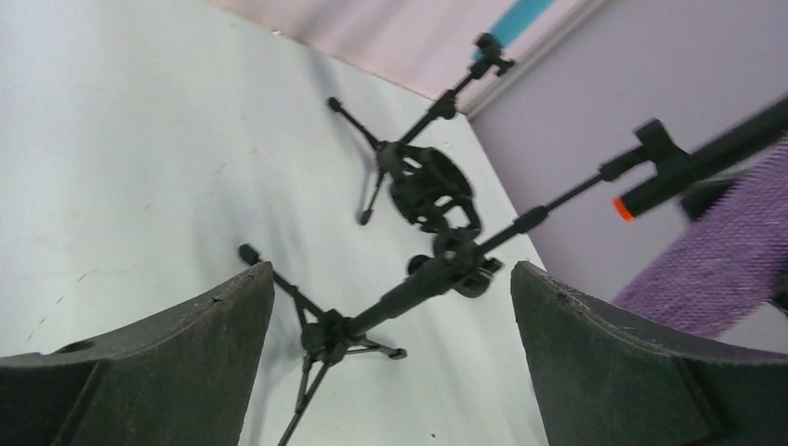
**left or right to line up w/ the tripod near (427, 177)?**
right

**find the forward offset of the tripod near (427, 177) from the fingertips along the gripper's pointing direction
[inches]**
4.9

